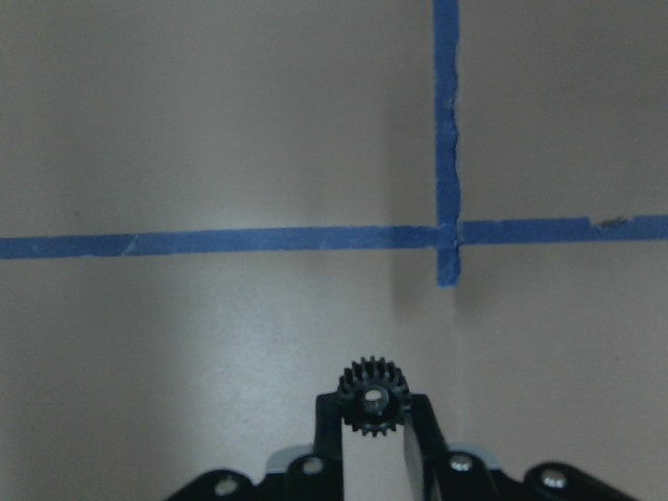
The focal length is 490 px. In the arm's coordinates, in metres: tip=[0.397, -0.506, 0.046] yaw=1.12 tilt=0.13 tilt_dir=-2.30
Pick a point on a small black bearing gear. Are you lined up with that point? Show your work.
Small black bearing gear: pixel (374, 396)
Going straight down, the gripper lands at: (371, 425)
Gap right in the picture: about 0.001 m
Gap up in the picture: about 0.008 m
Picture right, in the arm's axes = (cos(yaw), sin(yaw)) = (cos(1.12), sin(1.12)) = (0.436, 0.900)
Picture up, in the arm's axes = (-sin(yaw), cos(yaw)) = (-0.900, 0.436)
Move = gap right * picture right + gap up * picture up = 0.001 * (0.436, 0.900) + 0.008 * (-0.900, 0.436) = (-0.007, 0.004) m
Target = tip + move = (0.397, -0.506) + (-0.007, 0.004) = (0.390, -0.502) m
Length of the move = sqrt((-0.007)^2 + 0.004^2) = 0.008 m
Lined up (within 0.02 m)? 0.008 < 0.02, so yes
